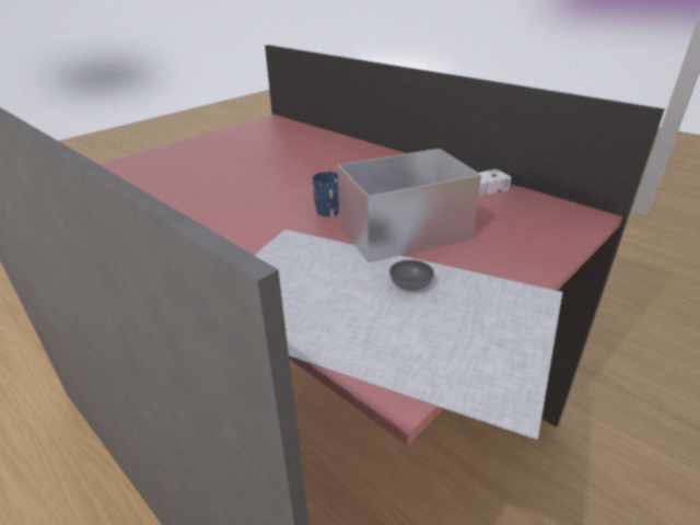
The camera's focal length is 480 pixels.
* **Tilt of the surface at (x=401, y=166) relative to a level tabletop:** 90°
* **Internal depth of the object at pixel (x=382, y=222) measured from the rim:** 16.5 cm
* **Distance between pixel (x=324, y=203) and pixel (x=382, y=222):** 26.5 cm
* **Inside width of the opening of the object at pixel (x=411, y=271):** 8.8 cm
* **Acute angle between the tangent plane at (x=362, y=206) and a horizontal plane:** 90°
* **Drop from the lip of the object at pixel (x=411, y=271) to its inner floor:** 2.8 cm
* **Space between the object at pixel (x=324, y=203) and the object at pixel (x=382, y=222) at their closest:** 5.5 cm
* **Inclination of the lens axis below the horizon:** 33°
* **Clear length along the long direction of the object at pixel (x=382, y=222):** 27.4 cm
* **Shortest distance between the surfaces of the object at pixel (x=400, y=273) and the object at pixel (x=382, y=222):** 6.3 cm
